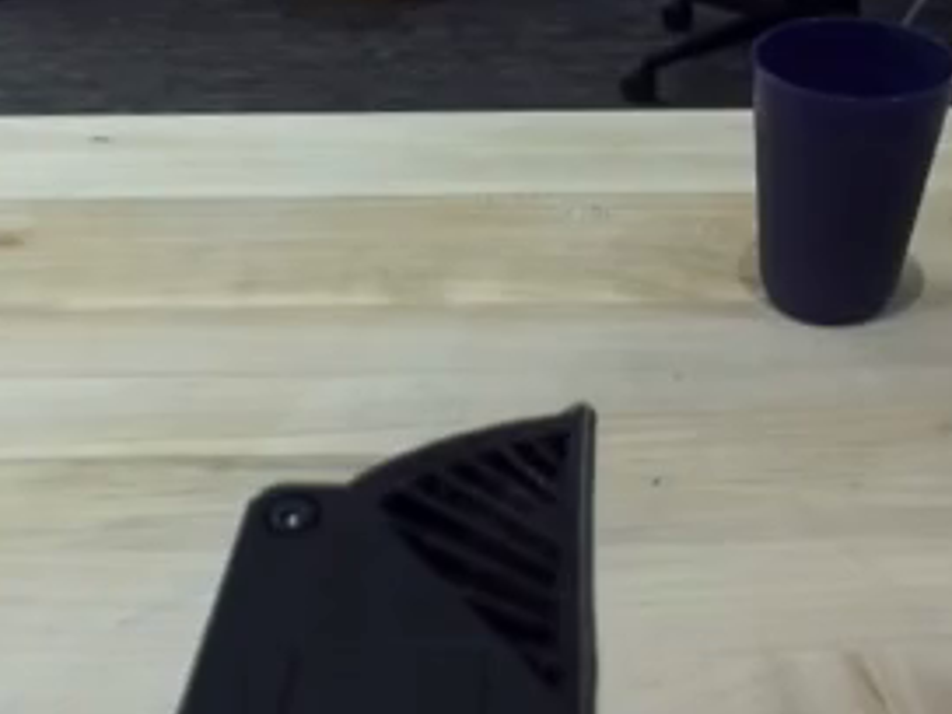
- How much jaw opening does the cup at pixel (827, 225) require in cm? Just the number.
= 6.2
- How long is the cup at pixel (827, 225), as best you can tell in cm? Just the number.
= 11.8
